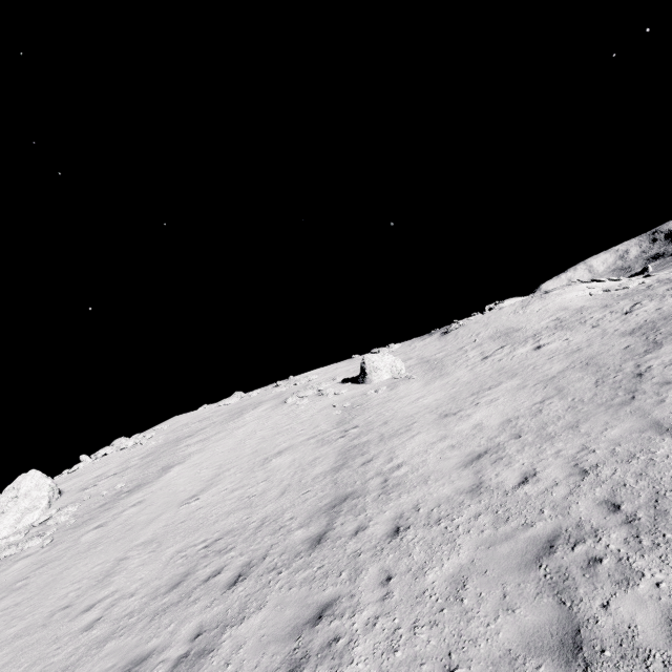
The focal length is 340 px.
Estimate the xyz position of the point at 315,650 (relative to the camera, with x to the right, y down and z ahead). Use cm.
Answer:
(-33, 500, 534)

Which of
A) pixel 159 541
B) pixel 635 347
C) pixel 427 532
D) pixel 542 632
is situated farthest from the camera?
pixel 635 347

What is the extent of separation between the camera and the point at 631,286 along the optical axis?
92.0ft

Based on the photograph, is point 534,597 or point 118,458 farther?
point 118,458

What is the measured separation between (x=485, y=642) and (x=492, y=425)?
7700mm

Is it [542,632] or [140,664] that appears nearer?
[542,632]

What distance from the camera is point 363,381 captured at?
25141 millimetres

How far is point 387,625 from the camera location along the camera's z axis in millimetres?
5270

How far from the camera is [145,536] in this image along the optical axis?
42.2 ft

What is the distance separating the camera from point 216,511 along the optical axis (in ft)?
41.9

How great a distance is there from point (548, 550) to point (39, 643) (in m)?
12.5

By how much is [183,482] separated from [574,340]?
21.5 metres

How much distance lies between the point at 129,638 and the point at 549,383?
48.3 feet

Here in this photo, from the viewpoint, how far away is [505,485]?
7645mm

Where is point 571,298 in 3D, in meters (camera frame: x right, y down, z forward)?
(21.32, -3.37, 30.39)

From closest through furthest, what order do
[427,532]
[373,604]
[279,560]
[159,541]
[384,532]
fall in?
[373,604]
[427,532]
[384,532]
[279,560]
[159,541]

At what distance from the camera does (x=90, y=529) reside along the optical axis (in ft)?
50.4

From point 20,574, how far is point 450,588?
17362mm

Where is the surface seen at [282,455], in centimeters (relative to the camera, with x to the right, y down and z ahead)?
(-257, 578, 1630)

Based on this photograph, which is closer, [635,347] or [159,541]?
[159,541]

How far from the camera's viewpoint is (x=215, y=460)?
1883cm

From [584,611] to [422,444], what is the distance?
7.77 meters

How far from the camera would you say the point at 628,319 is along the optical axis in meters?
17.6
